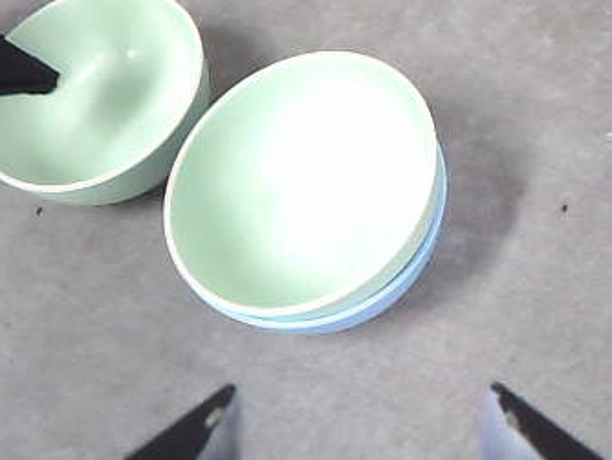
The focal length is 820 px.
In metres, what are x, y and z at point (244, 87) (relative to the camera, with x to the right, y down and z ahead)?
(-0.030, -0.071, 0.413)

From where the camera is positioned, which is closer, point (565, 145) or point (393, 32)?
point (565, 145)

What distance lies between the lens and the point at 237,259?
40.7 centimetres

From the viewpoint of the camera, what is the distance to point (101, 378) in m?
0.435

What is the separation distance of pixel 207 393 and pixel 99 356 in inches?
2.59

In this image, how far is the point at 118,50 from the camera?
0.509 meters

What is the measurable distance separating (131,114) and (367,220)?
17.9 centimetres

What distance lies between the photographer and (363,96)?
40.2cm

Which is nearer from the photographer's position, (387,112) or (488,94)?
(387,112)

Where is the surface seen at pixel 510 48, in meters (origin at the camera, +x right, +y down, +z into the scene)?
(0.115, -0.102, 0.460)

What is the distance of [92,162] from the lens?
1.651ft

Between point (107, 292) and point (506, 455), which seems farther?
point (107, 292)

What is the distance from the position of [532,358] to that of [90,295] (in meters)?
0.238

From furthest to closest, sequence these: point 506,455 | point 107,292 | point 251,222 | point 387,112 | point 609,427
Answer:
point 107,292
point 251,222
point 387,112
point 609,427
point 506,455

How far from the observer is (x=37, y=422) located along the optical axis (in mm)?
433

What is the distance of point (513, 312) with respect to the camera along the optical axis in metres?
0.391

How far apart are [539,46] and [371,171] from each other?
0.125m

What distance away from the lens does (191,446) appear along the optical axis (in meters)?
0.106

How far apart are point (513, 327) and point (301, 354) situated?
10.6 centimetres

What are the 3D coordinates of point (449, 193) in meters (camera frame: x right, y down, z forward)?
(0.076, -0.019, 0.432)

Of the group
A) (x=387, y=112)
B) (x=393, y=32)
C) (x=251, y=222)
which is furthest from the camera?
(x=393, y=32)

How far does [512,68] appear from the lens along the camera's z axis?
0.454 meters

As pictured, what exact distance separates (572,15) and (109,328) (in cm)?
30.8
